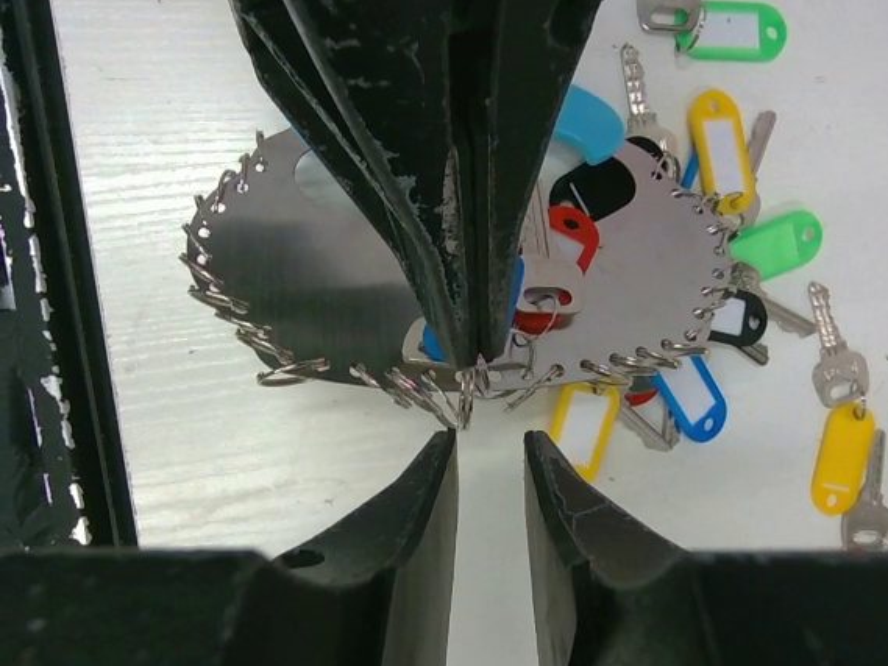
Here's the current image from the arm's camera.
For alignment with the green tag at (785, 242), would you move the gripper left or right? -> It's right for the green tag at (785, 242).
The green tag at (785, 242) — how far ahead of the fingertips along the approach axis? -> Around 112 millimetres forward.
